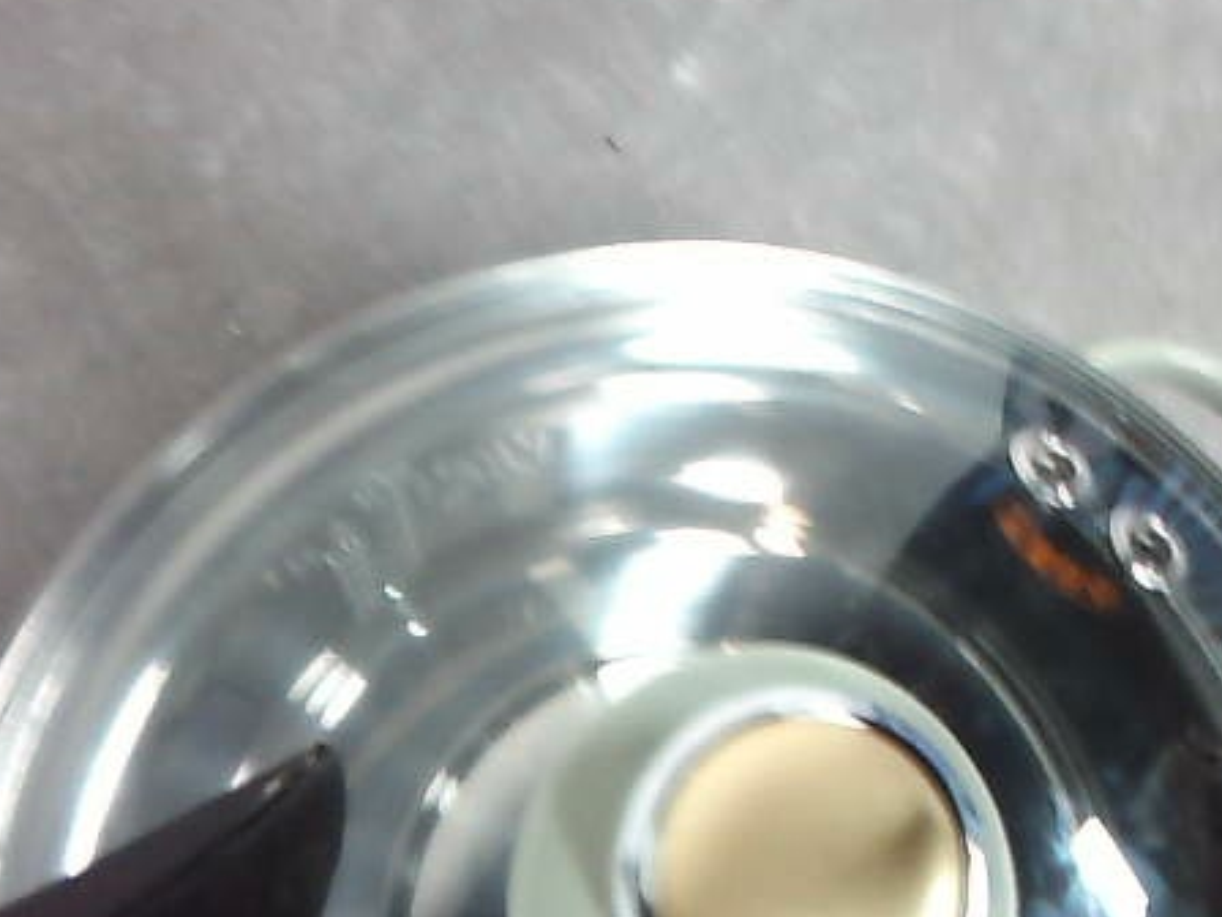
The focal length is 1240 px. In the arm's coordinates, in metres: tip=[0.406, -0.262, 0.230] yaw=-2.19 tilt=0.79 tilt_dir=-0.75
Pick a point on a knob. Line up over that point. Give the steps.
Knob: at (784, 896)
Going straight down, the gripper lands at: (740, 819)
Gap right in the picture ≈ 0.005 m
Gap up in the picture ≈ -0.009 m
Picture right, in the arm's axes = (cos(yaw), sin(yaw)) = (cos(-2.19), sin(-2.19)) = (-0.580, -0.814)
Picture up, in the arm's axes = (-sin(yaw), cos(yaw)) = (0.814, -0.580)
Move = gap right · picture right + gap up · picture up = 0.005 · (-0.580, -0.814) + (-0.009) · (0.814, -0.580) = (-0.010, 0.001) m
New position = tip + move = (0.406, -0.262) + (-0.010, 0.001) = (0.396, -0.261) m
Length of the move = √((-0.010)² + 0.001²) = 0.010 m
Lined up before the move (within 0.02 m)? 0.010 < 0.02, so yes
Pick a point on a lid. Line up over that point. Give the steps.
Lid: at (418, 582)
Going straight down, the gripper lands at: (740, 819)
Gap right in the picture ≈ -0.056 m
Gap up in the picture ≈ 0.065 m
Picture right, in the arm's axes = (cos(yaw), sin(yaw)) = (cos(-2.19), sin(-2.19)) = (-0.580, -0.814)
Picture up, in the arm's axes = (-sin(yaw), cos(yaw)) = (0.814, -0.580)
Move = gap right · picture right + gap up · picture up = -0.056 · (-0.580, -0.814) + 0.065 · (0.814, -0.580) = (0.085, 0.008) m
New position = tip + move = (0.406, -0.262) + (0.085, 0.008) = (0.491, -0.254) m
Length of the move = √(0.085² + 0.008²) = 0.085 m
Lined up before the move (within 0.02 m)? 0.085 ≥ 0.02, so no
